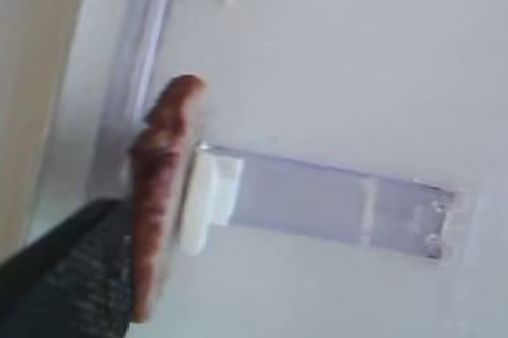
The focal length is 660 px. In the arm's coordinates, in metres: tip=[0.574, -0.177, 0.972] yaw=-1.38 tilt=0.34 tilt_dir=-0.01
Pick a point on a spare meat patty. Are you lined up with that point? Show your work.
Spare meat patty: pixel (159, 190)
Where the gripper would land: (297, 142)
Gap right in the image ≈ -0.046 m
Gap up in the image ≈ -0.006 m
Image right, in the arm's axes = (cos(yaw), sin(yaw)) = (cos(-1.38), sin(-1.38)) = (0.190, -0.982)
Image up, in the arm's axes = (-sin(yaw), cos(yaw)) = (0.982, 0.190)
Move = gap right · image right + gap up · image up = -0.046 · (0.190, -0.982) + (-0.006) · (0.982, 0.190) = (-0.015, 0.044) m
Target = tip + move = (0.574, -0.177) + (-0.015, 0.044) = (0.559, -0.133) m
Length of the move = √((-0.015)² + 0.044²) = 0.046 m
Lined up (within 0.02 m)? 0.046 ≥ 0.02, so no
